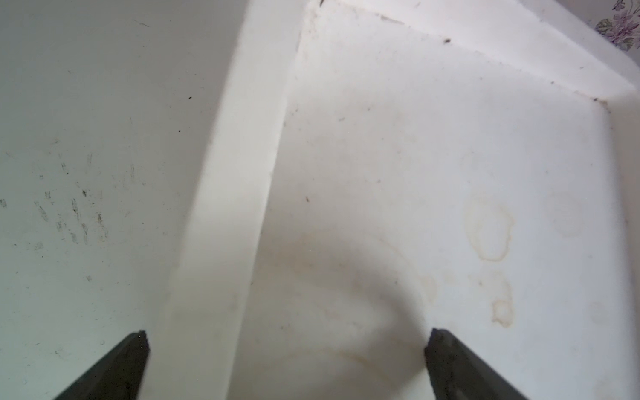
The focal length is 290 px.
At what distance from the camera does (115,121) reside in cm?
28.3

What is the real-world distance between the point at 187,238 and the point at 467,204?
109 mm

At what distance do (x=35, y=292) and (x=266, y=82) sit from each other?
0.31m

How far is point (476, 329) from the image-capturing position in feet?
0.40

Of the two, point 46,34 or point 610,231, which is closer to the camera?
point 610,231

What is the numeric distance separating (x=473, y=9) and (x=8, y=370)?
40.7 cm

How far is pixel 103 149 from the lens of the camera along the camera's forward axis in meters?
0.28

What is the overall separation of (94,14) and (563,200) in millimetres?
438

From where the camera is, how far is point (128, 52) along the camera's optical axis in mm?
296

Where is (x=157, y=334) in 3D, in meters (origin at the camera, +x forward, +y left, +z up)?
(0.064, 0.037, -0.029)

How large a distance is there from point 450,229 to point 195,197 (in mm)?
98

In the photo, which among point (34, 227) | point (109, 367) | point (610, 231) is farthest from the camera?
point (34, 227)

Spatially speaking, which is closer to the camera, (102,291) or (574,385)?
(574,385)

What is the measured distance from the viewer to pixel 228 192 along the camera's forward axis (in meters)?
0.07

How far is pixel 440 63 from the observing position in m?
0.13

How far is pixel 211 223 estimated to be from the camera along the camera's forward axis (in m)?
0.07

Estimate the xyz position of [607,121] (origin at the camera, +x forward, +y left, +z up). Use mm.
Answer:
(174, -157, 41)

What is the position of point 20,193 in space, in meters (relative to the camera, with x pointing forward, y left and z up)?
(0.242, 0.283, 0.006)

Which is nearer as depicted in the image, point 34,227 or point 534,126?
point 534,126

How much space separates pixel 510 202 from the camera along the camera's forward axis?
0.447 ft

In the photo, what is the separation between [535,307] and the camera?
5.31 inches

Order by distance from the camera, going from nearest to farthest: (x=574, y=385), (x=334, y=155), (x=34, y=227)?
1. (x=334, y=155)
2. (x=574, y=385)
3. (x=34, y=227)
